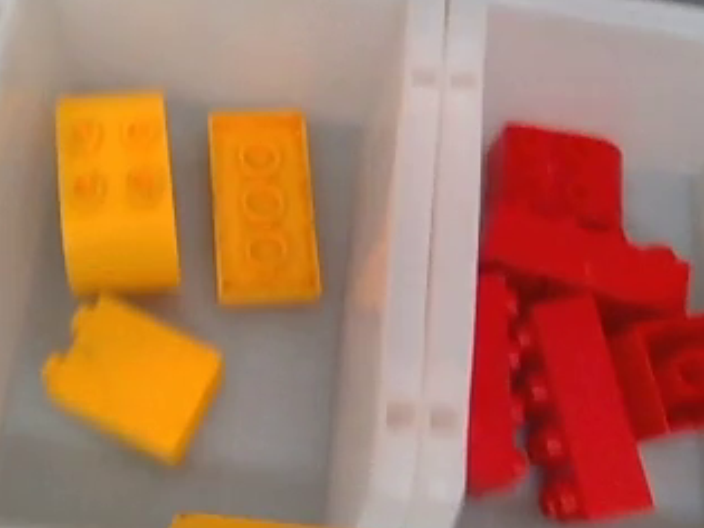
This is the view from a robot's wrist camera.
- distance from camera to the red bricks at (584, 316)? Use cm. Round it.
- Its depth is about 26 cm.
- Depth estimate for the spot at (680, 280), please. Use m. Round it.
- Maybe 0.27 m.
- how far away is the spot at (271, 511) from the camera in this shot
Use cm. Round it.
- The depth is 26 cm.
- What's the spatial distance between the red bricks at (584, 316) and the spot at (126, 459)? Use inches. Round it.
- They're about 6 in apart.
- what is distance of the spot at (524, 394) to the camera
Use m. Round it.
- 0.26 m or so.
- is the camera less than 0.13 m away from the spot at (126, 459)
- no
